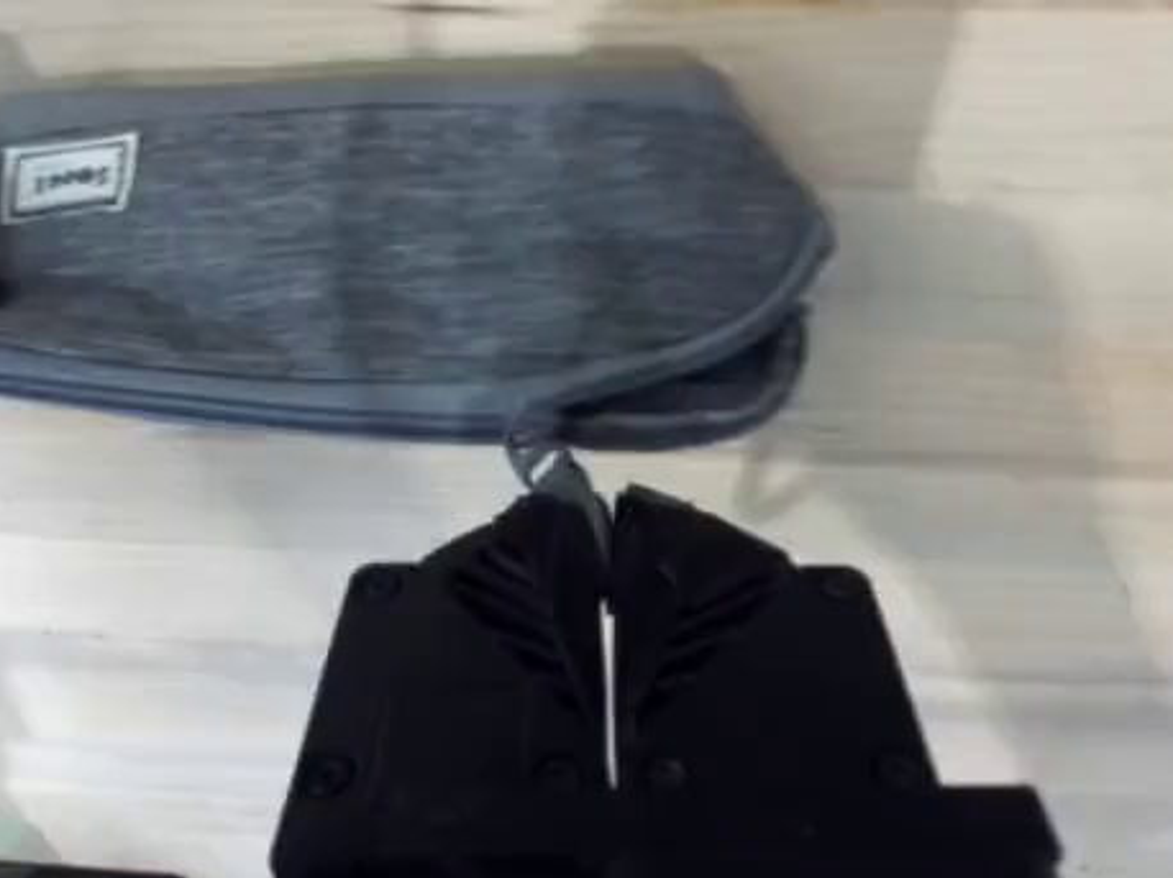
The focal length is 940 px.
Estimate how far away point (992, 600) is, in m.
0.327
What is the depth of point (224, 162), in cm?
23.0
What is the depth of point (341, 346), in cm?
20.8
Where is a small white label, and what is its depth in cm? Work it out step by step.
Location: (67, 177)
Edge pixels: (2, 185), (132, 171)
Size in pixels = sqrt((132 - 2)^2 + (185 - 171)^2) = 131 px
Actual size ≈ 3.5 cm
Depth = focal length * actual size / size in pixels = 940 * 3.5 / 131 = 25.1 cm
